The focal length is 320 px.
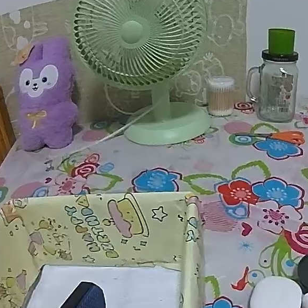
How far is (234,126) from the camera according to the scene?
622 millimetres

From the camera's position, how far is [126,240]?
30.7 centimetres

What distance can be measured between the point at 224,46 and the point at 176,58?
0.248 m

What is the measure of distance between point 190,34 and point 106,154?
25.3cm

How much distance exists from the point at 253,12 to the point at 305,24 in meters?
0.132

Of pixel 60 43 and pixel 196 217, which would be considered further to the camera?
pixel 60 43

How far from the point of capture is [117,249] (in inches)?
12.30

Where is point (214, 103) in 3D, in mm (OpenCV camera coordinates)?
(125, -108, 672)

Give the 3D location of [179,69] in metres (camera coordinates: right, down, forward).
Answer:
(0.037, -0.136, 0.509)

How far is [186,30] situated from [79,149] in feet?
0.982

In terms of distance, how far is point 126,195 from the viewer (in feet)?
0.952

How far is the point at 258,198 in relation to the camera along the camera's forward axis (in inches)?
16.23

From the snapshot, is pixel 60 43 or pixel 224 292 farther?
pixel 60 43

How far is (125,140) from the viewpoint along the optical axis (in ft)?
2.058

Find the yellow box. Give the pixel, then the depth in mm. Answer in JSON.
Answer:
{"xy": [86, 246], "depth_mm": 316}

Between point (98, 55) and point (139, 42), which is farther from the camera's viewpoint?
point (98, 55)

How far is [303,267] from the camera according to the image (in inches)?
10.89

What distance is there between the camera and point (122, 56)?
1.582ft
